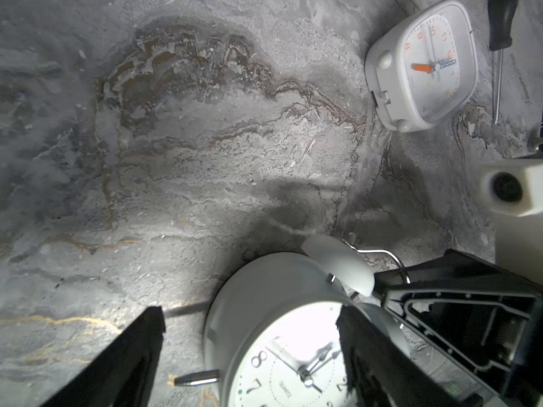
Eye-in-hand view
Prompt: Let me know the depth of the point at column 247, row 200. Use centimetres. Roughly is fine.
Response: Roughly 17 cm.

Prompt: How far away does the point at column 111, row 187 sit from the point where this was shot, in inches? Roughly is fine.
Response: Roughly 5 in.

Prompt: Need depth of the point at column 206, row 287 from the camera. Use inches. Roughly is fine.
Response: Roughly 6 in.

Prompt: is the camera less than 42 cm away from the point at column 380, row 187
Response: Yes.

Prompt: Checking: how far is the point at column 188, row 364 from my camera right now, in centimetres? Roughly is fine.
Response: Roughly 16 cm.

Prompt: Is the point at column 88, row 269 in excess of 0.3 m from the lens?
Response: No.

